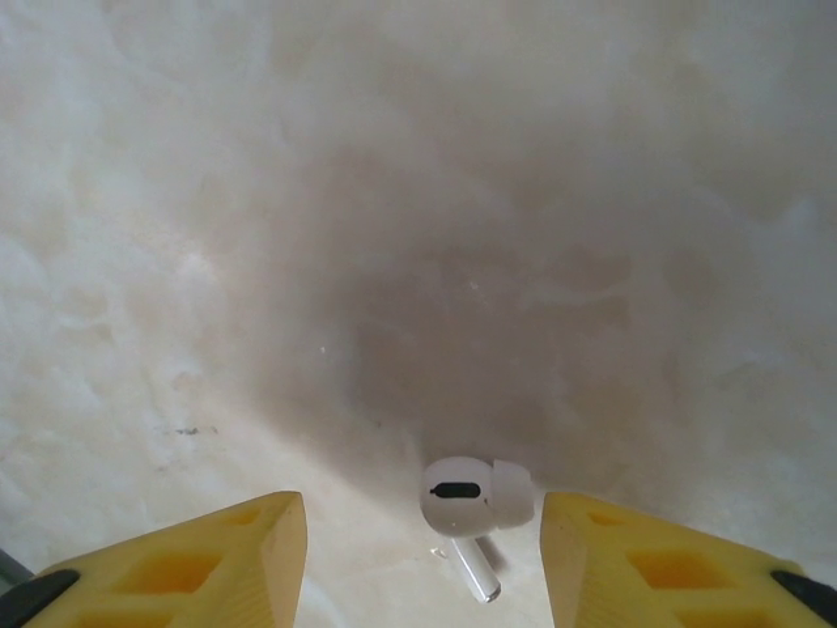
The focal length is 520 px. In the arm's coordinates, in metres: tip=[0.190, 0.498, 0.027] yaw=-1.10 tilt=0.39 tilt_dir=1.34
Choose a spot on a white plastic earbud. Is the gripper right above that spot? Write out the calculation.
White plastic earbud: pixel (472, 497)
Where the gripper would land: (432, 494)
Offset right in the picture ≈ 0.008 m
Offset up in the picture ≈ -0.001 m
Picture right, in the arm's axes = (cos(yaw), sin(yaw)) = (cos(-1.10), sin(-1.10)) = (0.454, -0.891)
Picture up, in the arm's axes = (-sin(yaw), cos(yaw)) = (0.891, 0.454)
Move = offset right · picture right + offset up · picture up = 0.008 · (0.454, -0.891) + (-0.001) · (0.891, 0.454) = (0.003, -0.008) m
Goal = tip + move = (0.190, 0.498) + (0.003, -0.008) = (0.193, 0.490) m
Distance to move = √(0.003² + (-0.008)²) = 0.009 m
Lined up (within 0.02 m)? 0.009 < 0.02, so yes
